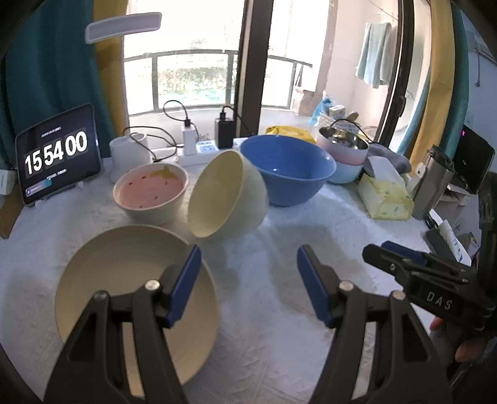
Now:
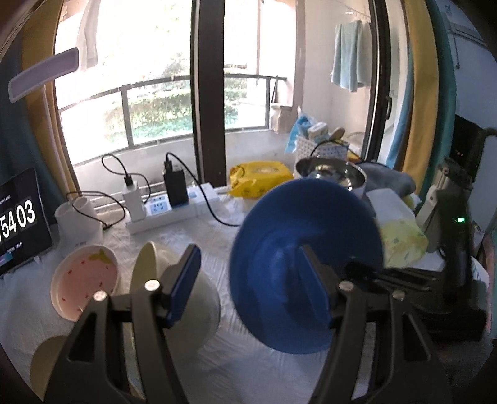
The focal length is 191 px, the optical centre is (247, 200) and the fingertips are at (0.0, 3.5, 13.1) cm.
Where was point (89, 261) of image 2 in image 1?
[150, 177]
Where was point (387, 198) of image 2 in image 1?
[384, 164]
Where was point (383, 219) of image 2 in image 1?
[379, 178]
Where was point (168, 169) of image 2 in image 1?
[222, 118]
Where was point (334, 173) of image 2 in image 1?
[346, 142]
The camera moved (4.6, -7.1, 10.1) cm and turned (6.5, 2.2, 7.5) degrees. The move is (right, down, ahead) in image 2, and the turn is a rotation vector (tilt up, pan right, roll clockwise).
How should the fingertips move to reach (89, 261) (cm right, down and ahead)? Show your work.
Same point in image 1: (150, 177)
Lens distortion: too large to triangulate
Depth: about 19.3 cm
Right of the camera: about -22.5 cm
Down from the camera: about 8.7 cm
From the fingertips = (right, down, depth) - fingertips = (-22.5, 8.7, 19.3) - (0.0, 3.5, 13.1) = (-22.5, 5.2, 6.2) cm
Between the fingers? no
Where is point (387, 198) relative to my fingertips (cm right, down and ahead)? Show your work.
Same point in image 1: (384, 164)
Lens distortion: too large to triangulate
Depth: about 23.4 cm
Right of the camera: about 21.5 cm
Down from the camera: about -0.4 cm
From the fingertips = (right, down, depth) - fingertips = (21.5, -0.4, 23.4) - (0.0, 3.5, 13.1) = (21.5, -3.9, 10.3) cm
Between the fingers? no
